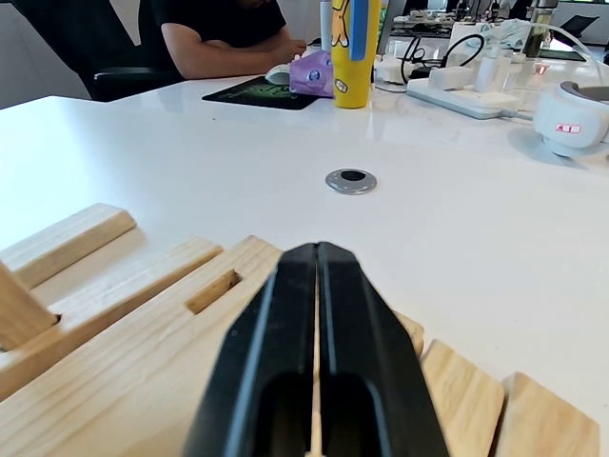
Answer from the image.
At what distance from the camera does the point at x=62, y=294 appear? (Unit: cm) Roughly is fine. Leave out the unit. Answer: 20
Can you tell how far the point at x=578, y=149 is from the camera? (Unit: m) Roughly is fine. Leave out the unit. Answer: 0.34
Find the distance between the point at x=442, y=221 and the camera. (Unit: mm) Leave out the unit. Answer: 265
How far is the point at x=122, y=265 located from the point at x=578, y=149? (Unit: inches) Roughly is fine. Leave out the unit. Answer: 20
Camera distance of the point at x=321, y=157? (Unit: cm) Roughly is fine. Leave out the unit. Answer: 38
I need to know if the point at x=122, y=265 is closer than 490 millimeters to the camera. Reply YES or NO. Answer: YES.
